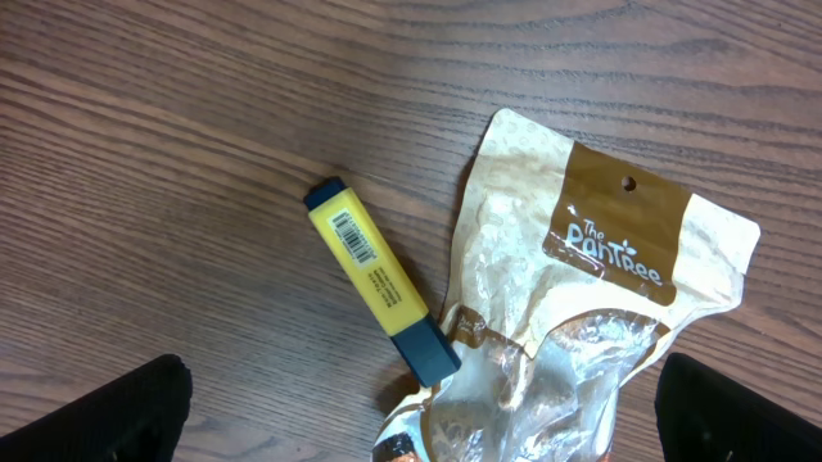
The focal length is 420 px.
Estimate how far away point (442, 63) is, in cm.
20.6
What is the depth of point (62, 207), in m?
0.21
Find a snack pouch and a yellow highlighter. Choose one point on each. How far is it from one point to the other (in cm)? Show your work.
Snack pouch: at (600, 257), depth ≈ 19.7 cm
Yellow highlighter: at (338, 213), depth ≈ 20.3 cm
Gap across the image ≈ 12.7 cm
Depth gap = 20.3 - 19.7 = 0.6 cm
Straight-line distance = √(gap across the image² + depth gap²) = √(12.7² + 0.6²) = 12.7 cm
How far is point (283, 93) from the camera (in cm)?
20.6
